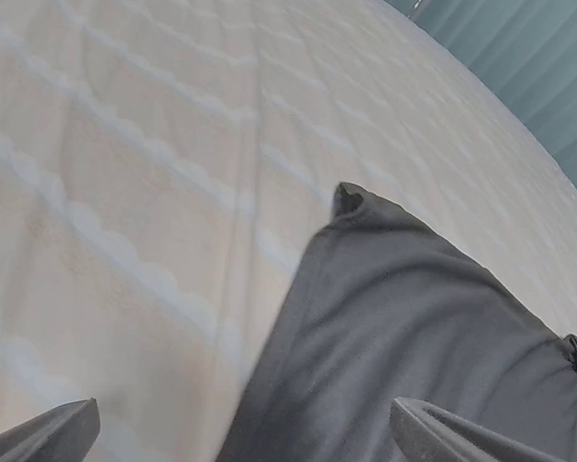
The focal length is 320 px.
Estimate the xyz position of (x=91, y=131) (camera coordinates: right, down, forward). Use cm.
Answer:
(-13.6, -7.2, 19.3)

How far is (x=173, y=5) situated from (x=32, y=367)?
410mm

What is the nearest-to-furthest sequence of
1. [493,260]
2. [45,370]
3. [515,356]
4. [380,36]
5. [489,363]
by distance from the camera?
[45,370], [489,363], [515,356], [493,260], [380,36]

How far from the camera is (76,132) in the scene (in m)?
0.19

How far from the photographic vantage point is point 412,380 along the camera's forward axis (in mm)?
208

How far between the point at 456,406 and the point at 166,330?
224 mm

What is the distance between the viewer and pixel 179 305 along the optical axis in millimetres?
165

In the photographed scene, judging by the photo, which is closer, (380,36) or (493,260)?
(493,260)

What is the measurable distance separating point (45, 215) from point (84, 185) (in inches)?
1.22

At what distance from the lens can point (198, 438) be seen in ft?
0.44

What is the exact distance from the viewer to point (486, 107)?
0.78 metres

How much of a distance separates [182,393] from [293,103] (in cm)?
28.0

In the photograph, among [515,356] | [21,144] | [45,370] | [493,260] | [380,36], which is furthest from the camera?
[380,36]

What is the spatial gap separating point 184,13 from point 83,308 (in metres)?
0.36

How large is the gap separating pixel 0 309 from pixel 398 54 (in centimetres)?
73.4

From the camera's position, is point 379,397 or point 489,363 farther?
point 489,363

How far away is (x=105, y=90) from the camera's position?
8.63 inches

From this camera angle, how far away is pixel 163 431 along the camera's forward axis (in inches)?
5.04

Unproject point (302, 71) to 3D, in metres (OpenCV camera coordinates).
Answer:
(0.020, -0.190, 0.363)

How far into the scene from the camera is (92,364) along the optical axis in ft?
0.42

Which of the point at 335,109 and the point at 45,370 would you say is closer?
the point at 45,370

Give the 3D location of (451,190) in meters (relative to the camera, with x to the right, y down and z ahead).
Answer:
(0.207, -0.052, 0.389)

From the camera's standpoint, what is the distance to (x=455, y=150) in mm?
469
